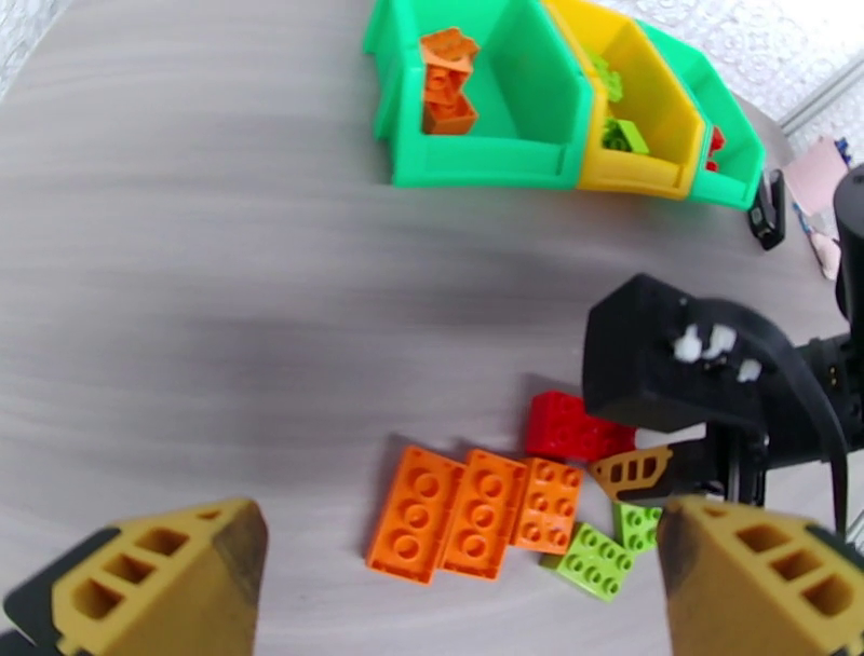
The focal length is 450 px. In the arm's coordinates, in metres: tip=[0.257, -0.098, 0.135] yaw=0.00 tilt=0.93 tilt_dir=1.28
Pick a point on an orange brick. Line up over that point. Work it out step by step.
Orange brick: at (418, 510)
Going straight down, the gripper lands at: (362, 509)
Error right in the picture ≈ 0.026 m
Error up in the picture ≈ 0.000 m
Picture right, in the arm's axes = (cos(yaw), sin(yaw)) = (cos(0.00), sin(0.00)) = (1.000, 0.000)
Picture up, in the arm's axes = (-sin(yaw), cos(yaw)) = (0.000, 1.000)
Move = error right · picture right + error up · picture up = 0.026 · (1.000, 0.000) + 0.000 · (0.000, 1.000) = (0.026, 0.000) m
New position = tip + move = (0.257, -0.098) + (0.026, 0.000) = (0.283, -0.098) m
Distance to move = √(0.026² + 0.000²) = 0.026 m
Lined up before the move (within 0.02 m)? 0.026 ≥ 0.02, so no
